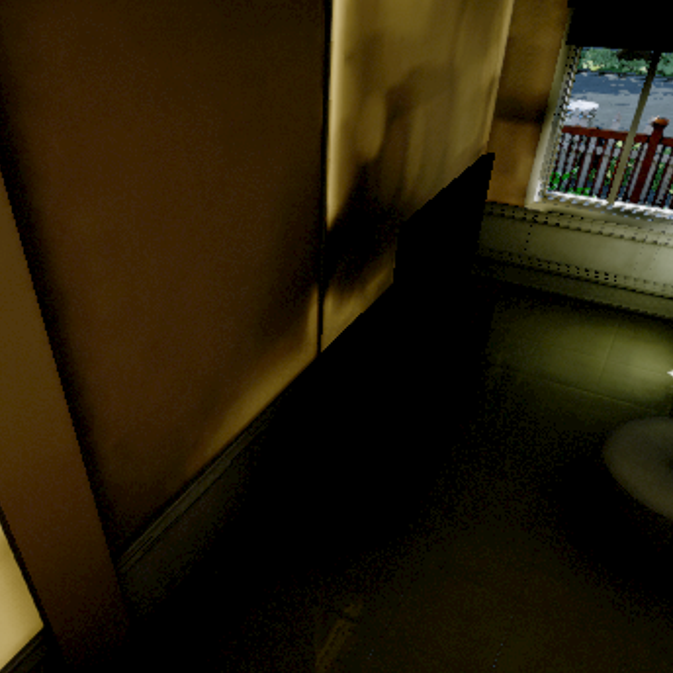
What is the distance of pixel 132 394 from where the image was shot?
6.96ft

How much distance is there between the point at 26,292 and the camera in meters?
1.57

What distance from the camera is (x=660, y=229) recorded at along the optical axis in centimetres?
526

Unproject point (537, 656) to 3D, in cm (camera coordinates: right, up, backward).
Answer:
(90, -146, -272)

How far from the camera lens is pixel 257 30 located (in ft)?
7.59

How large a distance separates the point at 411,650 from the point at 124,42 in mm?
2567

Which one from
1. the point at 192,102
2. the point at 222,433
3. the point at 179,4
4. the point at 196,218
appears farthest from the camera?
the point at 222,433

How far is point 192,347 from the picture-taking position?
2391 millimetres

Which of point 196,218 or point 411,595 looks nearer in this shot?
point 196,218

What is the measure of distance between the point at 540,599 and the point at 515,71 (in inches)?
157

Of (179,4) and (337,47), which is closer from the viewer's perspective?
(179,4)

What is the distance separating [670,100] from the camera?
15.6m

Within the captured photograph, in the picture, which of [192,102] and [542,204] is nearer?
[192,102]

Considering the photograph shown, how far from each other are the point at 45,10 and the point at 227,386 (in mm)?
1530

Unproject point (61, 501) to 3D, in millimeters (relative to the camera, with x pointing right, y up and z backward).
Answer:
(-867, -522, -1841)

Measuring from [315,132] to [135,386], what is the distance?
1403 millimetres

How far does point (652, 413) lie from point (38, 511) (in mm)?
3977

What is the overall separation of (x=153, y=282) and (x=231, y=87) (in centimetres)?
72

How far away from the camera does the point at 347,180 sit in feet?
10.8

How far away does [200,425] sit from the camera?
2.57m

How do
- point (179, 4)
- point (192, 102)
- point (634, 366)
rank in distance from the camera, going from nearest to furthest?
point (179, 4), point (192, 102), point (634, 366)

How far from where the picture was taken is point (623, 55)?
1938 centimetres

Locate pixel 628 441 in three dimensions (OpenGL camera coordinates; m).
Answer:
(1.59, -0.60, -3.53)
